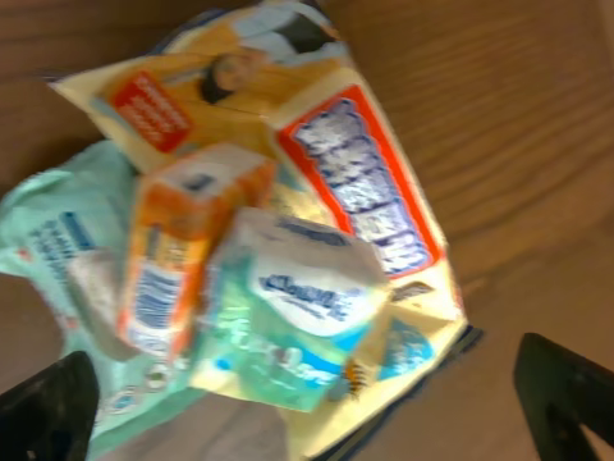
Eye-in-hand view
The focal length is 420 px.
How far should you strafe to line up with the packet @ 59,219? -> Left 9.2 cm.
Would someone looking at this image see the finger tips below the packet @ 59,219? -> Yes.
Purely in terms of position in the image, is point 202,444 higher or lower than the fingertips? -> Lower.
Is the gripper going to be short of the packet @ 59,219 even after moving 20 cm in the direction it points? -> No.
